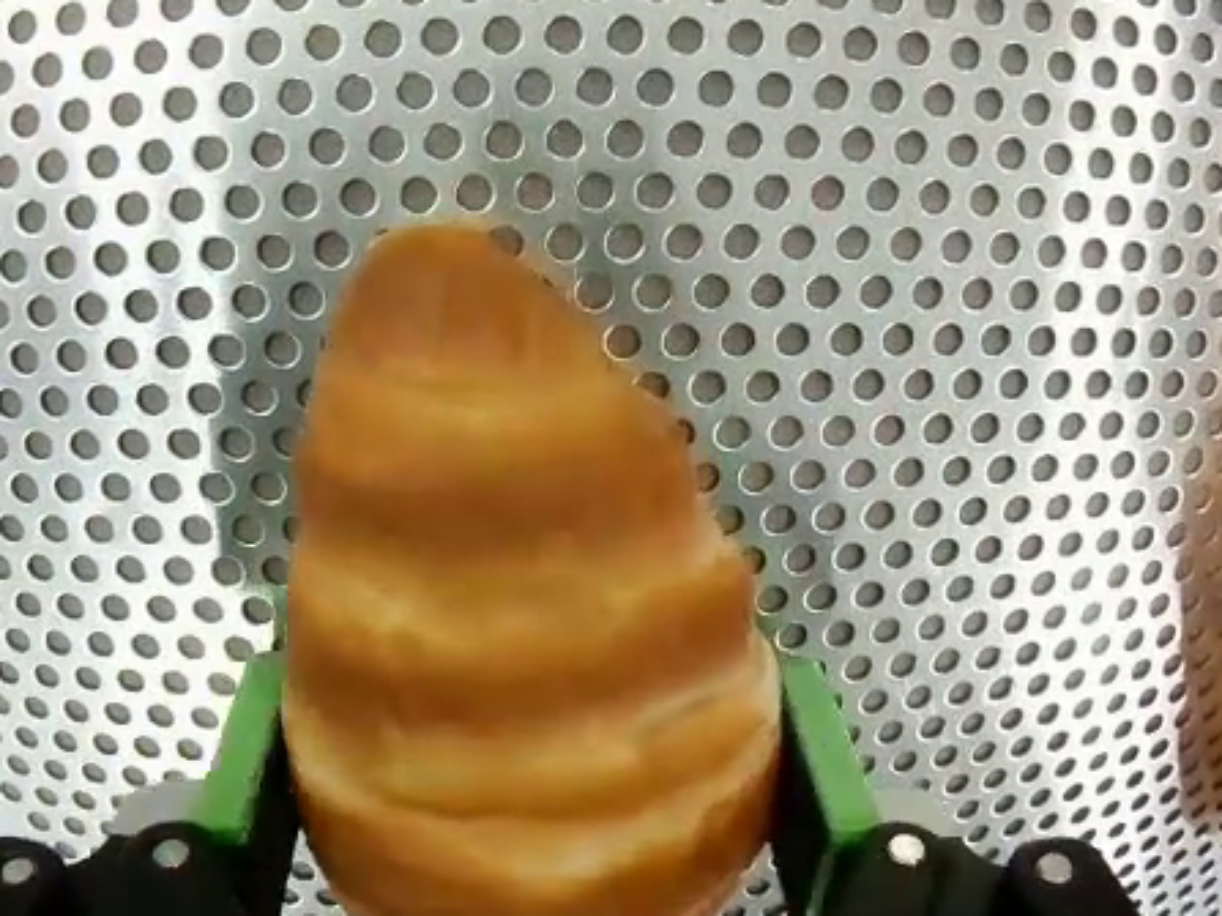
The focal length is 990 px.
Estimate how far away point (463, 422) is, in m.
0.108
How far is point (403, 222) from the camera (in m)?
0.132
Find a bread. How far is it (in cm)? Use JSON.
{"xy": [523, 622], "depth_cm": 10.8}
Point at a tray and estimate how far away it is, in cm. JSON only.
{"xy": [881, 69], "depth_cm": 12.6}
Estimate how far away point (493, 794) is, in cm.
10.8
